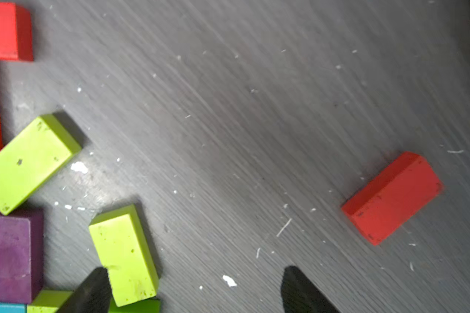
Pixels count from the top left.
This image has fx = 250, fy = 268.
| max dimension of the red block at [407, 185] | 62 mm |
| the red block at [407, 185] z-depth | 168 mm |
